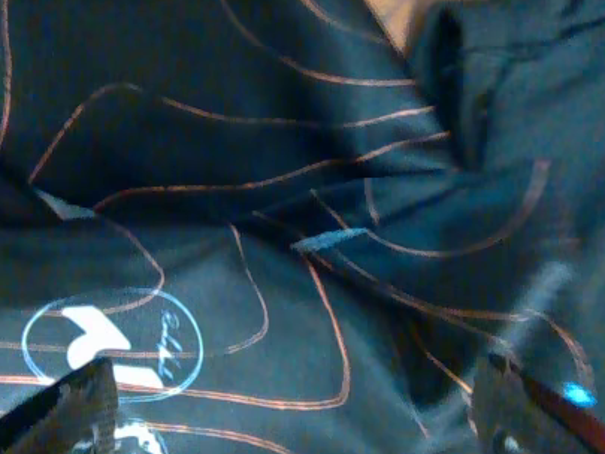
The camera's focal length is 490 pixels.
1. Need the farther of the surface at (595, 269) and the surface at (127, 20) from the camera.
I think the surface at (595, 269).
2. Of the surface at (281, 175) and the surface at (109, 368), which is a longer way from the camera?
The surface at (281, 175) is more distant.
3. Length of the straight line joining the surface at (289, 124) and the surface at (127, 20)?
Close to 5.0 cm.
